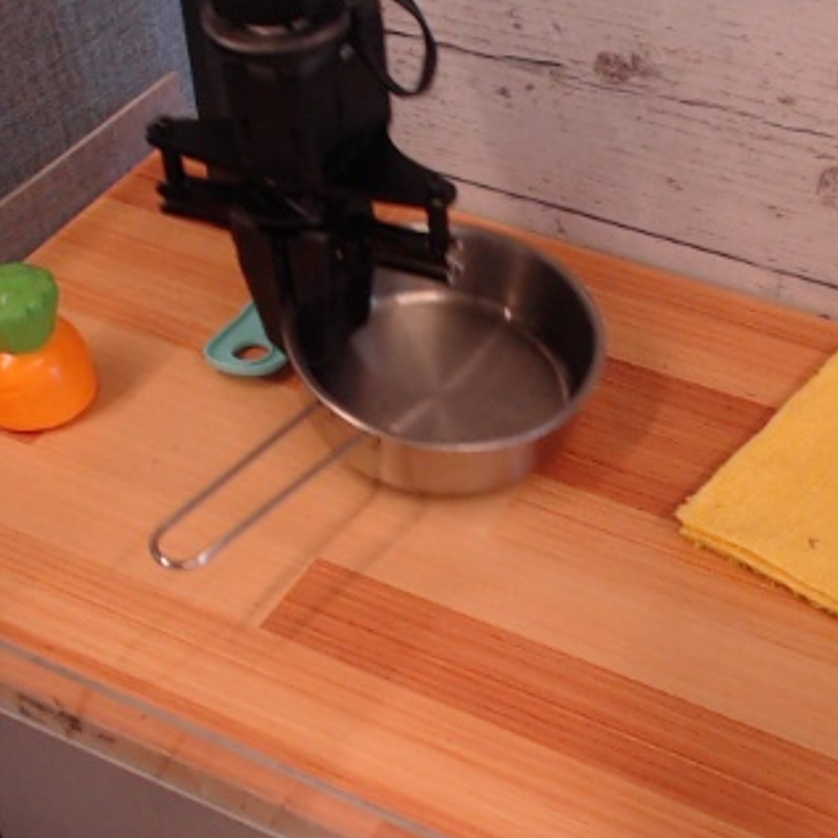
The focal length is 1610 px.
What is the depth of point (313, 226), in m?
0.47
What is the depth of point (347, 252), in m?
0.47
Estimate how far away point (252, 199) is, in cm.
48.1
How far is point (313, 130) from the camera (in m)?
0.45
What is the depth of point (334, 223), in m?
0.47
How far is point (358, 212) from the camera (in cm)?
47.4
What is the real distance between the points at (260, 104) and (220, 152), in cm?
2.9
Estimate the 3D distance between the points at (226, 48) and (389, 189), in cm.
5.8
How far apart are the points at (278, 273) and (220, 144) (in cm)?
4.2
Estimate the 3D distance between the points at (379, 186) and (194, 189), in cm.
7.2
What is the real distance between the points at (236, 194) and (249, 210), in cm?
1.0
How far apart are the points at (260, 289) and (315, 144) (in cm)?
5.8
